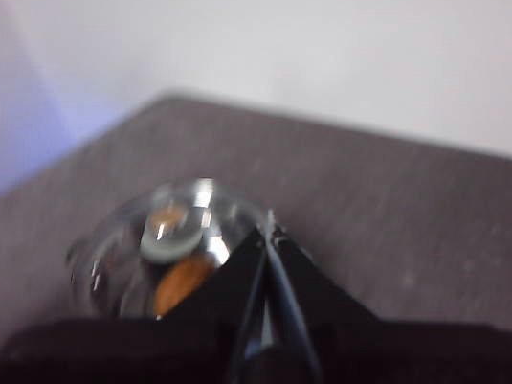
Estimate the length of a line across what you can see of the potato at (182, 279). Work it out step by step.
True size ≈ 8.4 cm
Opposite edges: (153, 309), (205, 257)
Size in pixels = √((205 - 153)² + (309 - 257)²) = 74 px
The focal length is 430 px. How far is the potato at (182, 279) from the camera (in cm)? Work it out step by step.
Distance = focal length × true size / size in pixels = 430 × 8.4 / 74 = 48.8 cm
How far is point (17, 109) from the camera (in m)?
1.38
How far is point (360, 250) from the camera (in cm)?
63.8
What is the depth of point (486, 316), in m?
0.53
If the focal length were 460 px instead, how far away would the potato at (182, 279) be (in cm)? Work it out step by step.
Distance = focal length × true size / size in pixels = 460 × 8.4 / 74 = 52.2 cm
